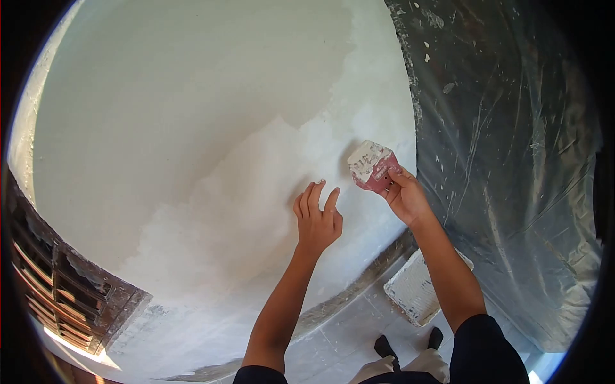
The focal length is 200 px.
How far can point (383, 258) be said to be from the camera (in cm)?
102.6

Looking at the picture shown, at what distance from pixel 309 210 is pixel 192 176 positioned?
22.1 cm

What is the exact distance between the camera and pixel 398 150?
1.816 feet

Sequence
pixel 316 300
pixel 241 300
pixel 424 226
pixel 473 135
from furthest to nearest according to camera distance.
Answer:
1. pixel 316 300
2. pixel 241 300
3. pixel 473 135
4. pixel 424 226

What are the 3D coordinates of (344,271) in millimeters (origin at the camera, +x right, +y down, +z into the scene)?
(162, 329, 808)

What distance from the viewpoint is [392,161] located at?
367mm

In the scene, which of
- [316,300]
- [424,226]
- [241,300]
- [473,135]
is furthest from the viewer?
[316,300]

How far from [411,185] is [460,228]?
1.930ft

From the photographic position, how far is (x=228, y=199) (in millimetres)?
345

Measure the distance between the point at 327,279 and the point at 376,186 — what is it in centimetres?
51.4

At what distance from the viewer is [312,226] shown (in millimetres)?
383

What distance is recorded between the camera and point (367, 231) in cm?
70.5

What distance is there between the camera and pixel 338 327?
113.0 centimetres

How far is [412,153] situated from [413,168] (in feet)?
0.245

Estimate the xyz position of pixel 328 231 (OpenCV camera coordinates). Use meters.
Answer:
(0.043, 0.068, 0.384)

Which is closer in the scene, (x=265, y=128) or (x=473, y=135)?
(x=265, y=128)

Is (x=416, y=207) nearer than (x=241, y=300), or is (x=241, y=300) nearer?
(x=416, y=207)

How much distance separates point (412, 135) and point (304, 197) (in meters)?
0.439

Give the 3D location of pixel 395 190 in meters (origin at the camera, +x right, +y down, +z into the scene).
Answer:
(0.181, -0.013, 0.375)

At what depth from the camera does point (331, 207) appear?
1.153 ft

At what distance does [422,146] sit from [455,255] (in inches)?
16.96

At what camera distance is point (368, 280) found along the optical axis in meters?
1.105
